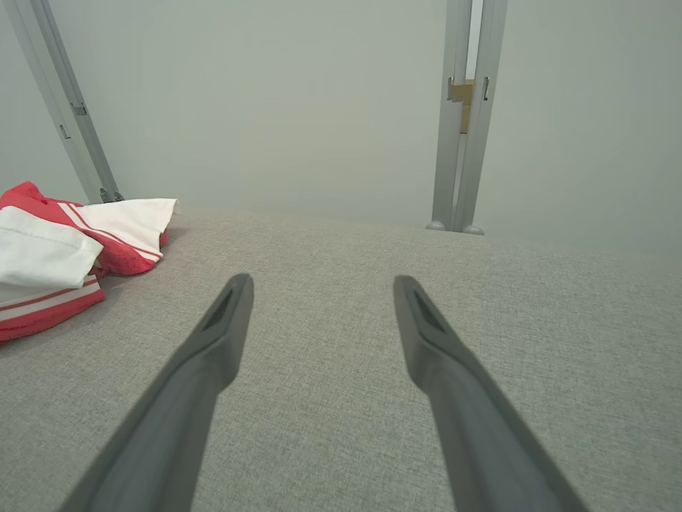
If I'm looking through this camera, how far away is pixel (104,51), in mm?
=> It's roughly 795 mm from the lens.
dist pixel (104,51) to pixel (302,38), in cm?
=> That's roughly 54.8 cm.
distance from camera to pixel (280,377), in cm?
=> Looks like 23.5 cm.
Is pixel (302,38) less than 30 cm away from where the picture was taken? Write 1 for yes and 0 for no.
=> 0
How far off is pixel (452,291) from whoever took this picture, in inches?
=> Depth: 12.1 in.
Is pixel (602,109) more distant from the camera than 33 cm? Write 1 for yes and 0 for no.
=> 1
